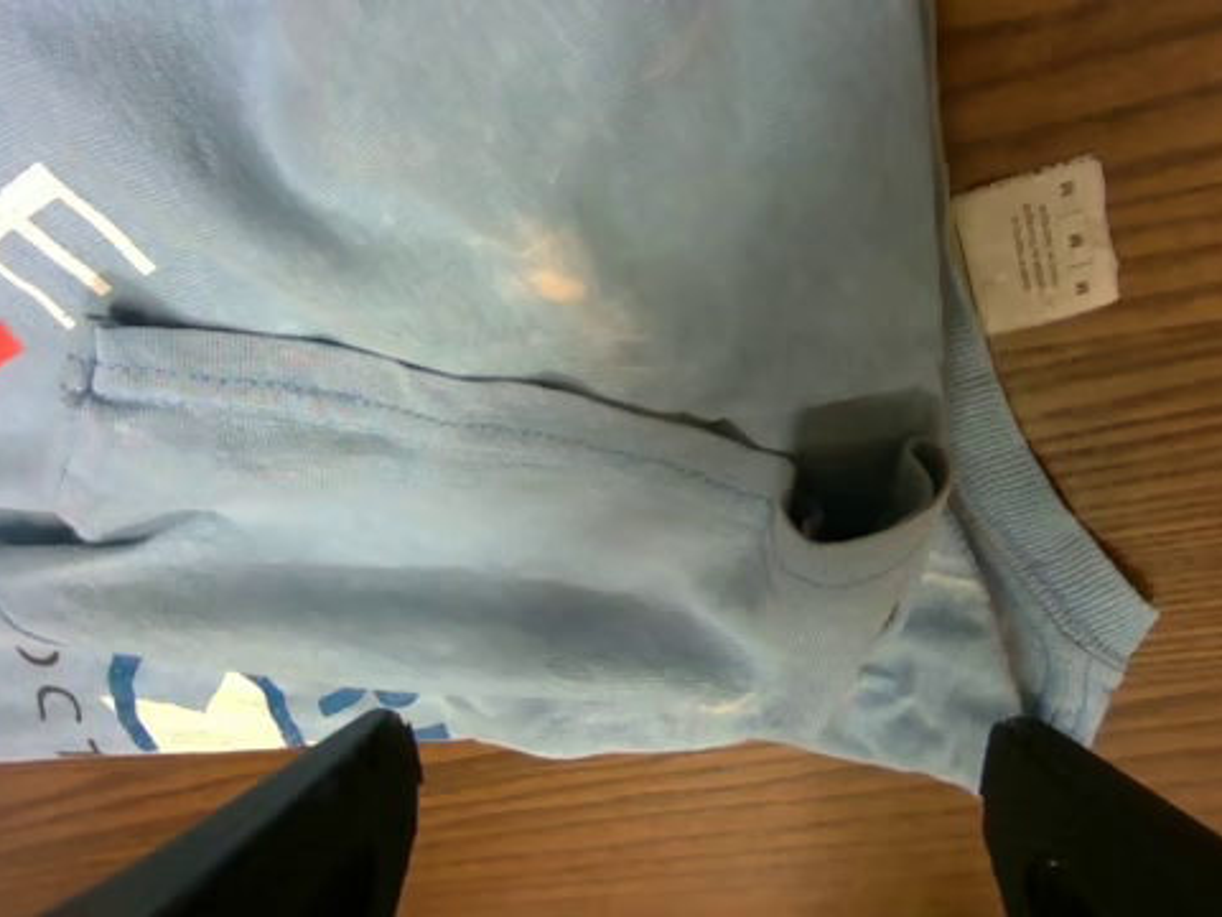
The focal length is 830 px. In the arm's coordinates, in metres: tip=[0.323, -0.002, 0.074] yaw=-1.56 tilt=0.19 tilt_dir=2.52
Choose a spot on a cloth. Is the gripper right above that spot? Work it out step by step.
Cloth: at (492, 424)
Going straight down, the gripper lands at: (741, 446)
Gap right in the image ≈ -0.046 m
Gap up in the image ≈ 0.001 m
Image right, in the arm's axes = (cos(yaw), sin(yaw)) = (cos(-1.56), sin(-1.56)) = (0.011, -1.000)
Image up, in the arm's axes = (-sin(yaw), cos(yaw)) = (1.000, 0.011)
Move = gap right × image right + gap up × image up = -0.046 × (0.011, -1.000) + 0.001 × (1.000, 0.011) = (0.000, 0.046) m
Goal = tip + move = (0.323, -0.002) + (0.000, 0.046) = (0.323, 0.044) m
Distance to move = √(0.000² + 0.046²) = 0.046 m
Lined up (within 0.02 m)? 0.046 ≥ 0.02, so no
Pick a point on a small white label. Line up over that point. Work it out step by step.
Small white label: at (1029, 220)
Going straight down, the gripper lands at: (741, 446)
Gap right in the image ≈ 0.045 m
Gap up in the image ≈ 0.040 m
Image right, in the arm's axes = (cos(yaw), sin(yaw)) = (cos(-1.56), sin(-1.56)) = (0.011, -1.000)
Image up, in the arm's axes = (-sin(yaw), cos(yaw)) = (1.000, 0.011)
Move = gap right × image right + gap up × image up = 0.045 × (0.011, -1.000) + 0.040 × (1.000, 0.011) = (0.040, -0.045) m
Goal = tip + move = (0.323, -0.002) + (0.040, -0.045) = (0.363, -0.047) m
Distance to move = √(0.040² + (-0.045)²) = 0.060 m
Already lined up (within 0.02 m)? 0.060 ≥ 0.02, so no
